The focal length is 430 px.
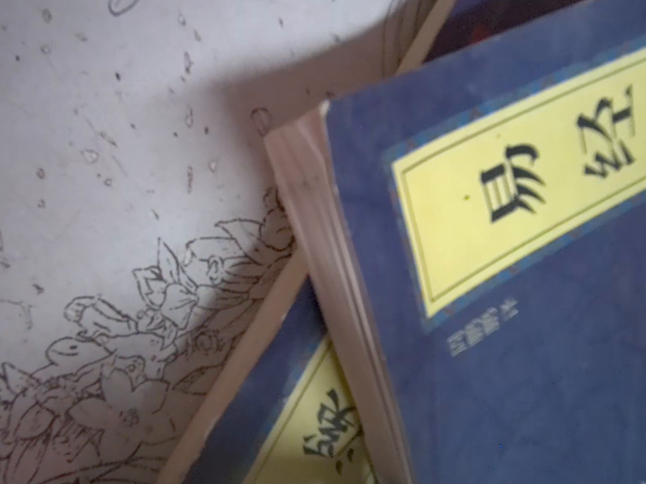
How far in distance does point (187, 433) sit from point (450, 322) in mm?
62

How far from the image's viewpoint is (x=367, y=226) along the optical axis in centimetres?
8.2

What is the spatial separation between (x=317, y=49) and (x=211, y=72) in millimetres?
30

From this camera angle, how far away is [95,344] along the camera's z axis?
0.289 feet

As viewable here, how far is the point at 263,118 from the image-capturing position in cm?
11.0

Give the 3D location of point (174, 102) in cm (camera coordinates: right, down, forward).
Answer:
(-3.6, -3.2, 10.0)

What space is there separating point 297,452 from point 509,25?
0.110 m

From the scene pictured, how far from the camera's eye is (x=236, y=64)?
10.8 cm

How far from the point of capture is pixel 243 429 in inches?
3.40

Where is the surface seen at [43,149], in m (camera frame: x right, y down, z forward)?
(-0.063, -0.020, 0.087)

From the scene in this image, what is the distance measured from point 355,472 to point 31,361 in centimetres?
7.8

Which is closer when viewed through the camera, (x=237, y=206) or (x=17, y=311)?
(x=17, y=311)

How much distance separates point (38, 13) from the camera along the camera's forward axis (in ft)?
0.290

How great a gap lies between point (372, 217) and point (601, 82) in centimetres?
6.5

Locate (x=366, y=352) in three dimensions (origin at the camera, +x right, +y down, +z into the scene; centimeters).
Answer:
(0.7, 2.0, 8.6)

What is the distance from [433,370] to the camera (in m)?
0.092

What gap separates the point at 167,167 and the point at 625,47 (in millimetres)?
105

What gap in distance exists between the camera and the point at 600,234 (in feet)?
0.386

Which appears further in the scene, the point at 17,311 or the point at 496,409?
the point at 496,409

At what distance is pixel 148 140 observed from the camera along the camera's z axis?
9.7 cm
